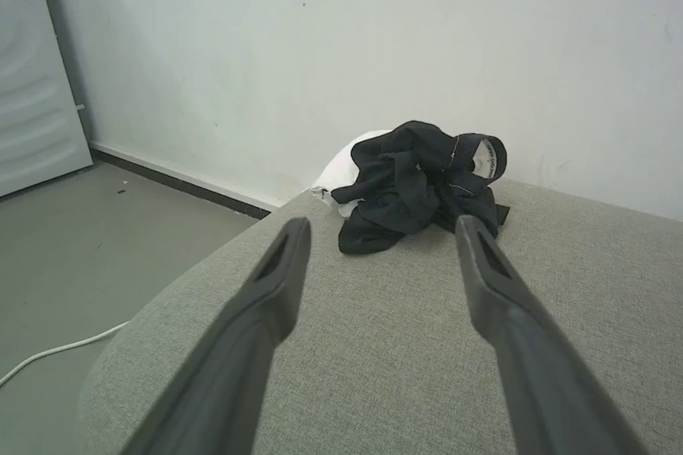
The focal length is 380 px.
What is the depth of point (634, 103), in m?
0.586
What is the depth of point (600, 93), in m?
0.603
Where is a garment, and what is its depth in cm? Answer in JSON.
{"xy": [419, 183], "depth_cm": 35.3}
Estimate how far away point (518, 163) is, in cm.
70.5
